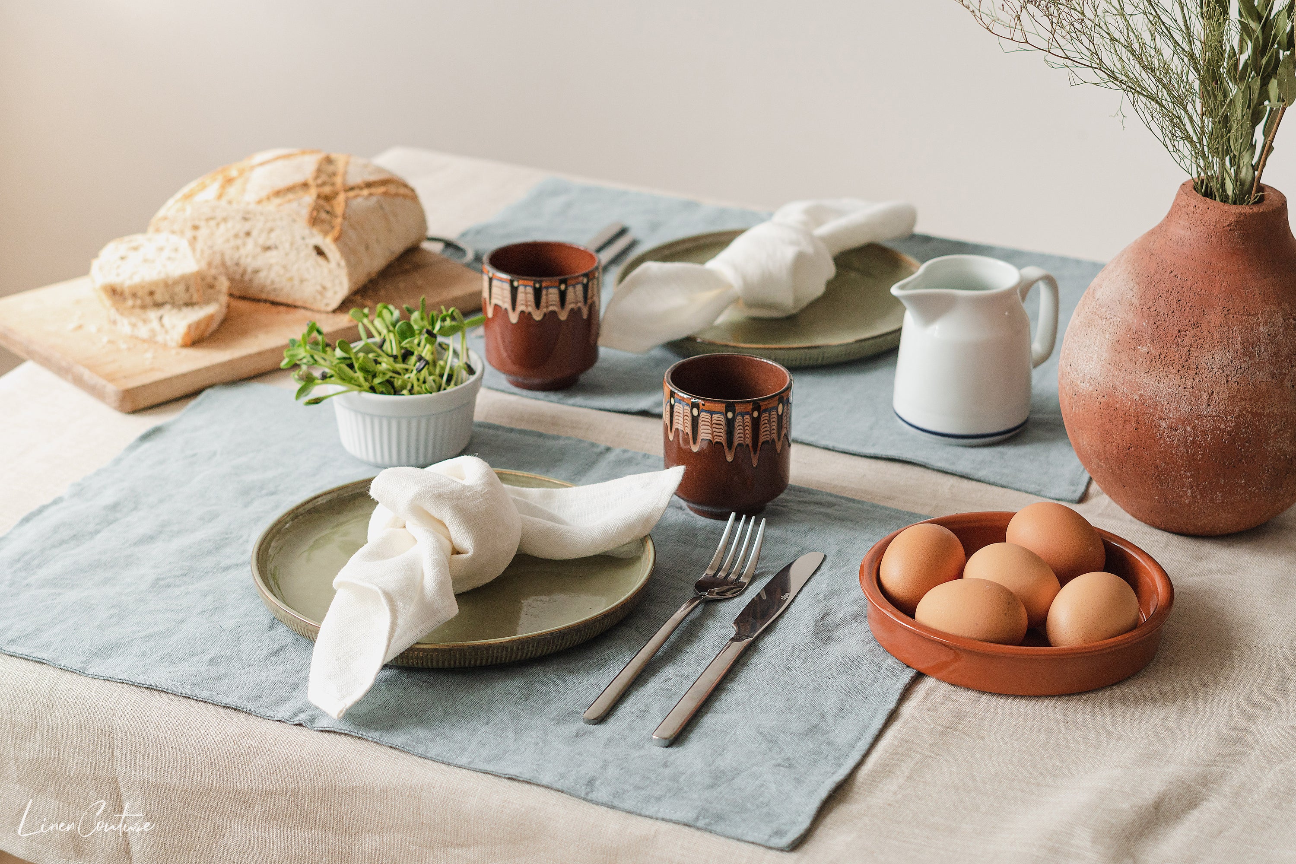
In camera coordinates, the green ceramic plate at pixel column 485, row 610 has a depth of 94.0 cm.
The distance from the camera to the knotted white napkin at pixel column 458, row 554 is 93.1 cm.
The distance from the camera to the blue linen placemat at pixel column 814, row 390 is 125.1 cm.
